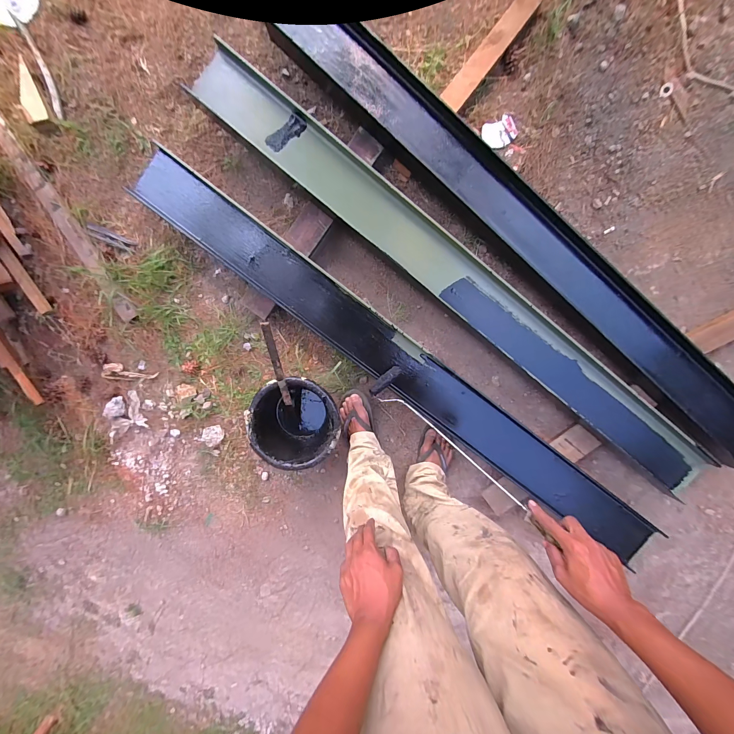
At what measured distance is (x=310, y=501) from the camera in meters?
1.022

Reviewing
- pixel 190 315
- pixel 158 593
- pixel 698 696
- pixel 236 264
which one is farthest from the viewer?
pixel 158 593

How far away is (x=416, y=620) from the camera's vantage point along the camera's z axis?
0.463 meters

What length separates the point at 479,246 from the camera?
925mm

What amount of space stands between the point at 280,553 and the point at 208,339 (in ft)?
2.479

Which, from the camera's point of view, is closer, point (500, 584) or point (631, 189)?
point (500, 584)

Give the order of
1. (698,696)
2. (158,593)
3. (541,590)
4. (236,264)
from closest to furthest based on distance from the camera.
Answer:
(698,696), (541,590), (236,264), (158,593)

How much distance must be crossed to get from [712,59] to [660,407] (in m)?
1.016

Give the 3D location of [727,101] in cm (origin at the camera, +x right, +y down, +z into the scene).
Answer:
(105.5, -77.7, 90.6)

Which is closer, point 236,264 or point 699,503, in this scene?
point 236,264

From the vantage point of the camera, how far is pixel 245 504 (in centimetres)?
103.4

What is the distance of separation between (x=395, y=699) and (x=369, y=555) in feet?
0.542

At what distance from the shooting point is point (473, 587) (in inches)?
22.16

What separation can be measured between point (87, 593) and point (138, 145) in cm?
149.5

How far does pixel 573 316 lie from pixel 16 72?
70.00 inches

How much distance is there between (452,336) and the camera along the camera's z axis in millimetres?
965

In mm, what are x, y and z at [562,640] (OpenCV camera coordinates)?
(278, 388, 440)

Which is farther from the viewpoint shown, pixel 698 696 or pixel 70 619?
pixel 70 619

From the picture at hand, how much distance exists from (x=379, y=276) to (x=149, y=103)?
85.0 centimetres

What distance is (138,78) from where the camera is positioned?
91.6cm

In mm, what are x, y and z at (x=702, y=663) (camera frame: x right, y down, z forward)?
(380, 336, 351)

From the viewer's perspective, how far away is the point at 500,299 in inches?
33.98

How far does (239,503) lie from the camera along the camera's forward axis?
1.035 m
